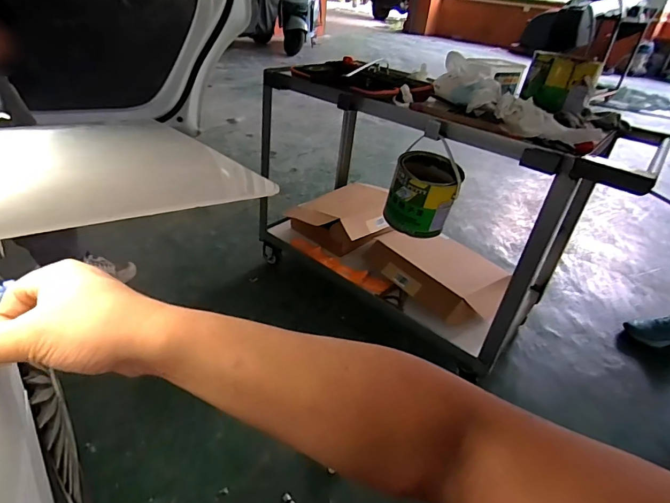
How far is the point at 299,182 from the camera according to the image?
7.221ft

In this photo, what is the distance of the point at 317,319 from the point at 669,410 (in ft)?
3.35

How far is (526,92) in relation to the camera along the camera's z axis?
1040 millimetres

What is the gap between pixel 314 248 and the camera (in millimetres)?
1423

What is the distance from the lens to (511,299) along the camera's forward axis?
0.95 metres

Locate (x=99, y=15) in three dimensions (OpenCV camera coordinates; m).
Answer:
(-0.705, -0.706, 1.189)

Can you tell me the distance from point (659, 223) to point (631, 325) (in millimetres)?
906

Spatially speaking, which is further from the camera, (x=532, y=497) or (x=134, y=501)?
(x=134, y=501)

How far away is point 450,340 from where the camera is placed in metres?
1.14

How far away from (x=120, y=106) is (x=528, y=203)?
185.1 cm

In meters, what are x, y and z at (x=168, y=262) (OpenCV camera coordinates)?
(-0.609, 0.040, 1.478)

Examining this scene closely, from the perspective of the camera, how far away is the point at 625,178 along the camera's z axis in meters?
0.73

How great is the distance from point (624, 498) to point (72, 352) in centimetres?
34.6

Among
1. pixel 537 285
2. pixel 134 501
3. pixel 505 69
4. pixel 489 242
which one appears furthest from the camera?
pixel 489 242

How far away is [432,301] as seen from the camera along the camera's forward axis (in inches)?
46.81

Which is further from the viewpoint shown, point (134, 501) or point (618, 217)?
point (618, 217)

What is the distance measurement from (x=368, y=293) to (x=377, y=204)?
339mm

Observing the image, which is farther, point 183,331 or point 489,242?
point 489,242

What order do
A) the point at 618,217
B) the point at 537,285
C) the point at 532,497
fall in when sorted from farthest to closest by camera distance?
the point at 618,217, the point at 537,285, the point at 532,497

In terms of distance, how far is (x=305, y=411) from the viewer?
0.938ft

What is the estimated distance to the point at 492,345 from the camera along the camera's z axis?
103.2 cm

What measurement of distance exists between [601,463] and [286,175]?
2.11m

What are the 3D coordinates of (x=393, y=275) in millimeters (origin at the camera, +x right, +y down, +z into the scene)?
(179, 75, 1267)
